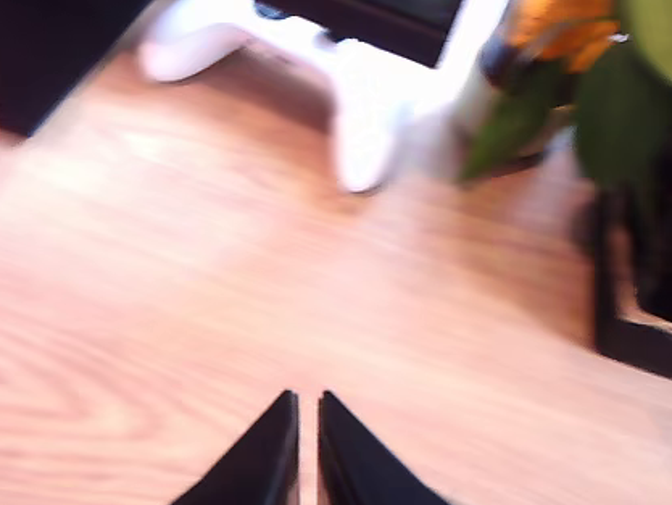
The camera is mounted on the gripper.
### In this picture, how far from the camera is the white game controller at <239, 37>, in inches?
I'd say 15.9 inches.

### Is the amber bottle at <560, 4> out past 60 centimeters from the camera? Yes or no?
no

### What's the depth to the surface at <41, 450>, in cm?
Maybe 29.3 centimeters.

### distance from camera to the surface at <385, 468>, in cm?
I'd estimate 9.9 centimeters.

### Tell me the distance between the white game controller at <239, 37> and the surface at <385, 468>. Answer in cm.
About 34.5 centimeters.

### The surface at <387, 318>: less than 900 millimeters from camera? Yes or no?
yes

